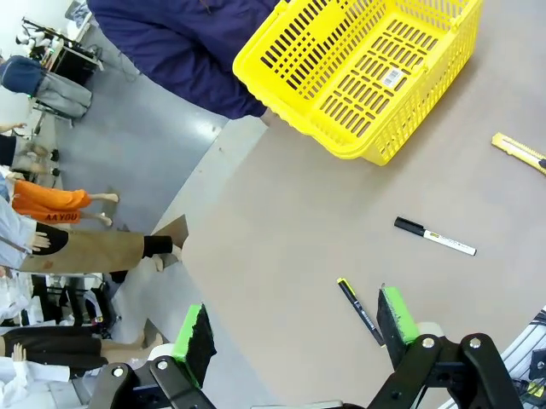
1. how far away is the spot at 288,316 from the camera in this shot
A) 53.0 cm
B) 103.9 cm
A)
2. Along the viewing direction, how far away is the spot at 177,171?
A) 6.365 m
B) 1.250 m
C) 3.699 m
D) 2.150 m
D)
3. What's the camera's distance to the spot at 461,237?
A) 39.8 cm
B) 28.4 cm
A)
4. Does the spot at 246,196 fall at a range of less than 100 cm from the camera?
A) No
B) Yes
B)
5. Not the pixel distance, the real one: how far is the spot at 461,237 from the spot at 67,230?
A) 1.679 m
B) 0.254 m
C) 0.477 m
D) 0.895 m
A)
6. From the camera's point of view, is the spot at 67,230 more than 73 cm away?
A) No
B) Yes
B)
